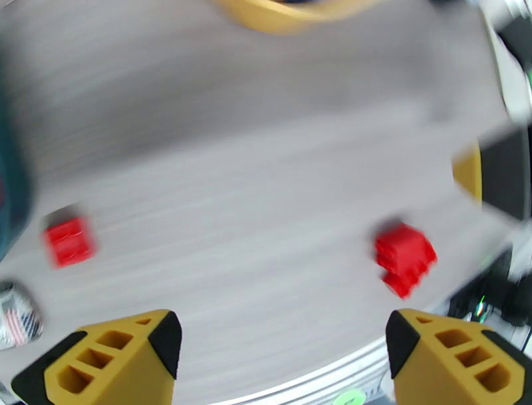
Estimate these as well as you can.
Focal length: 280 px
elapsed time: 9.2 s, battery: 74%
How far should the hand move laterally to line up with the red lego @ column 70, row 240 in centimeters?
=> Measured left/right from the fingertips, the red lego @ column 70, row 240 sits 15.5 cm left.
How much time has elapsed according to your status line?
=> The elapsed time is 9.2 s.
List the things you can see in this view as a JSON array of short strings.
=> ["red block on the left", "red block on the right", "silver can, partly in view", "teal rounded object at the left edge", "yellow rounded object at the top edge", "black and yellow object at the right", "yellow and black gripper fingers", "grey surface"]
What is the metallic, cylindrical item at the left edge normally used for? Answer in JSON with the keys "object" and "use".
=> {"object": "can", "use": "holding a drink or food"}
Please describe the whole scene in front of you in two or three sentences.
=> I'm looking down at a grey surface with two small red blocks on it, one to the left and one to the right. Parts of a teal object, a silver can and a yellow rounded object show at the edges, along with a black and yellow object on the right. My two yellow and black gripper fingers are at the bottom of the view.
